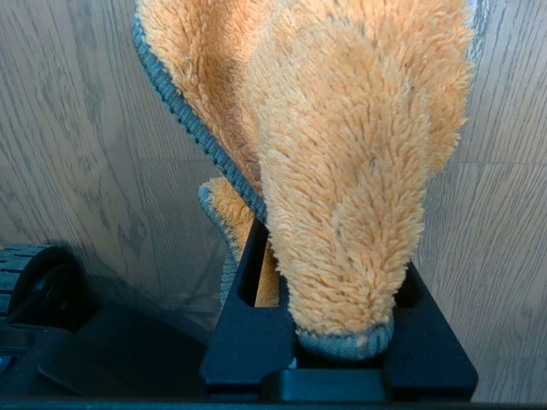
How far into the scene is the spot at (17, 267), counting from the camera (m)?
0.417 metres
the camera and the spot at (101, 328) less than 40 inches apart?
yep
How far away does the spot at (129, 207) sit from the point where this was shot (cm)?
46.9 centimetres
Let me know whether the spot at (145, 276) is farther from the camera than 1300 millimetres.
nope
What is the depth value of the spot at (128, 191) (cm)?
46.0 centimetres
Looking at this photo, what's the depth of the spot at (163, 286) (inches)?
20.5 inches
